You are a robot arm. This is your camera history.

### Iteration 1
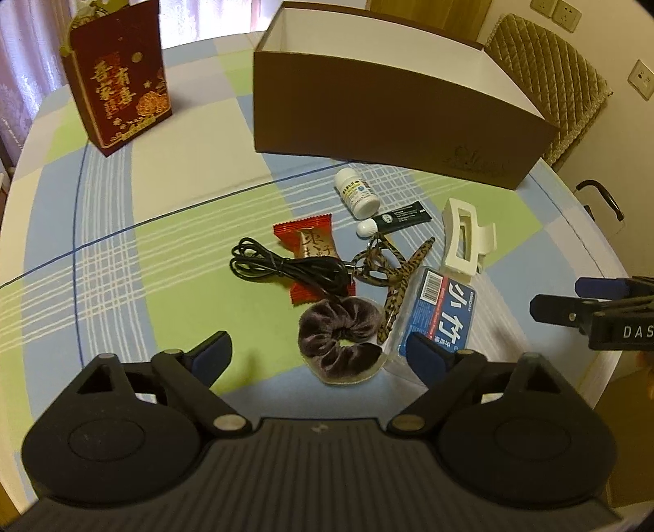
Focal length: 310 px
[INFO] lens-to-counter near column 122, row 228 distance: 0.245 m

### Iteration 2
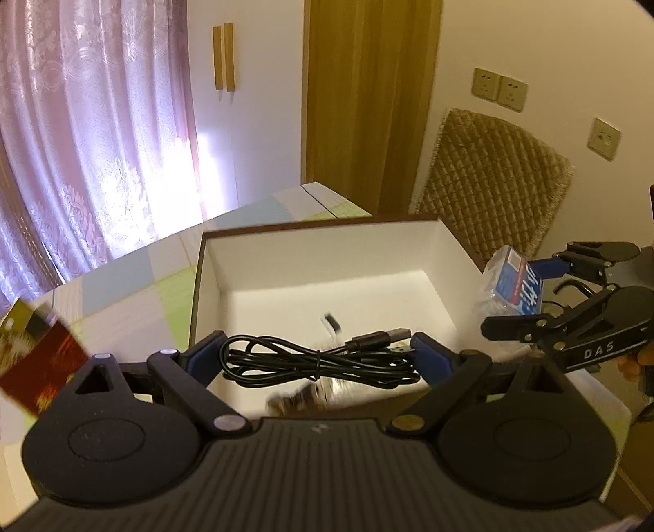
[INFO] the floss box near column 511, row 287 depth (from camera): 0.191 m
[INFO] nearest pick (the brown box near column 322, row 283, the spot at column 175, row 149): the brown box near column 322, row 283

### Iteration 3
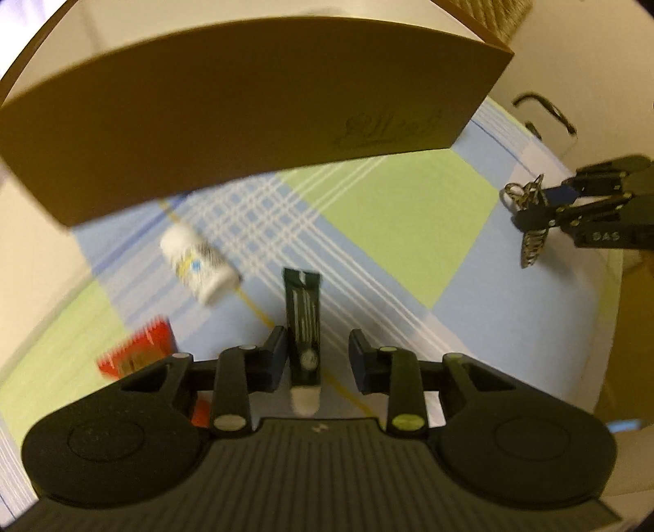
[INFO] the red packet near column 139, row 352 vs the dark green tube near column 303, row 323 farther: the dark green tube
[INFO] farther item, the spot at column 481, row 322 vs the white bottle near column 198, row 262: the spot at column 481, row 322

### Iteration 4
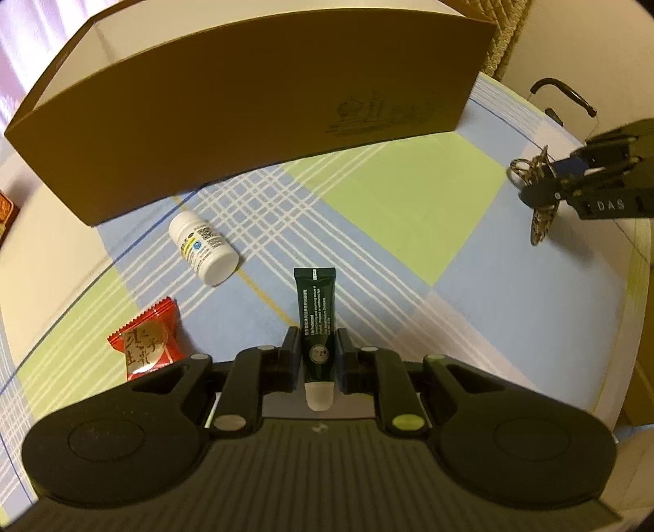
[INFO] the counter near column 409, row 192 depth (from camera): 0.217 m
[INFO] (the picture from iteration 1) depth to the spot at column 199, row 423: 0.061 m
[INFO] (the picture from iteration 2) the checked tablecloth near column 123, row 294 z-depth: 0.431 m
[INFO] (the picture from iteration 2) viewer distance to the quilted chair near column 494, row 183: 0.748 m
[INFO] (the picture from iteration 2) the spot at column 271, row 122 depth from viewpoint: 0.723 m
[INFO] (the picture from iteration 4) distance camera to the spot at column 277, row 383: 0.098 m
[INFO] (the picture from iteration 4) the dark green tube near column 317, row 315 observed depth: 0.144 m
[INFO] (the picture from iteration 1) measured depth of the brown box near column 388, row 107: 0.259 m
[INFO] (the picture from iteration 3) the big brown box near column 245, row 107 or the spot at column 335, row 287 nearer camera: the big brown box near column 245, row 107
